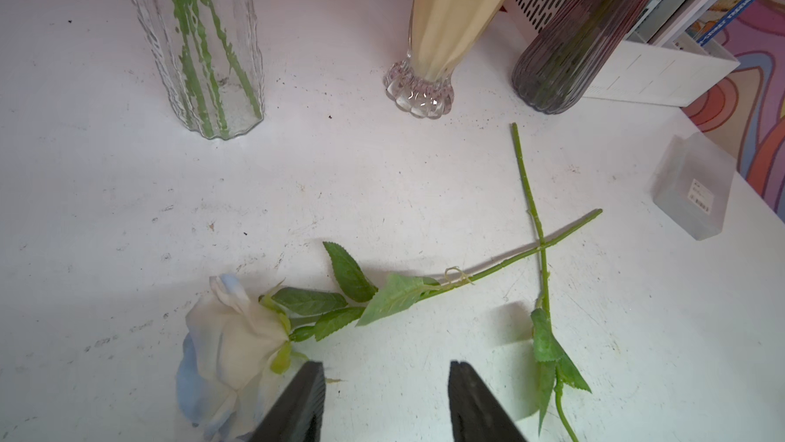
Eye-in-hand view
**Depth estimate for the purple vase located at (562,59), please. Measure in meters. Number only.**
0.387

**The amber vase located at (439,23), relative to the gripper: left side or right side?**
right

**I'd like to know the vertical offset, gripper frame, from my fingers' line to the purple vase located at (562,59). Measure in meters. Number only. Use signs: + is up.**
0.082

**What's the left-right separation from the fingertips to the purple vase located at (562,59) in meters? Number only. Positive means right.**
0.236

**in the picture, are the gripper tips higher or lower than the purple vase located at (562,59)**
lower

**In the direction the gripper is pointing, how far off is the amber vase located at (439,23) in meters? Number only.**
0.259

